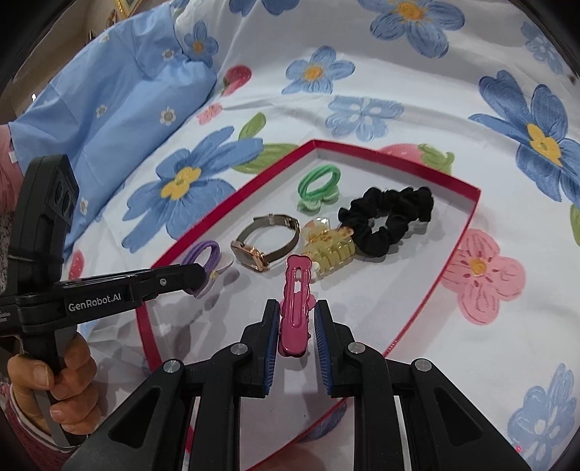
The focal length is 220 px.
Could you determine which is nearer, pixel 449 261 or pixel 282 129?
pixel 449 261

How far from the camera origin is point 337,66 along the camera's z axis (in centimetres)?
29.9

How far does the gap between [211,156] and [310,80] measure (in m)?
0.231

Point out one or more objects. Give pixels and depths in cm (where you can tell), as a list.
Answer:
- pink clip (295,301): 12.4 cm
- tie (203,261)

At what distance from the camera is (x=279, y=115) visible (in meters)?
0.334

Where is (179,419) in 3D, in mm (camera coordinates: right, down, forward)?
(-37, 55, 49)

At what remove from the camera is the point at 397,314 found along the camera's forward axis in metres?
0.133

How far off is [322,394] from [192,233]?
0.651ft

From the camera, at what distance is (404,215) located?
152 mm

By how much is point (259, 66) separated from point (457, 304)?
57.2 centimetres

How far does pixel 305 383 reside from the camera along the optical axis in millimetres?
124

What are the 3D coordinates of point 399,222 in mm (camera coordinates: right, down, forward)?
(77, -19, 151)

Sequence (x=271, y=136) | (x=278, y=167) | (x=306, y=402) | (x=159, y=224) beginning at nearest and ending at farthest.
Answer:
(x=306, y=402)
(x=278, y=167)
(x=159, y=224)
(x=271, y=136)

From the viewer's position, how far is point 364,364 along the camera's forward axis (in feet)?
0.223

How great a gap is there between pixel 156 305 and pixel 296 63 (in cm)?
48.4

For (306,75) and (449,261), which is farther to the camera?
(306,75)

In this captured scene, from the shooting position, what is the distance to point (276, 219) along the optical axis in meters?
0.218

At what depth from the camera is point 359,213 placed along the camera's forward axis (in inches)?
6.87
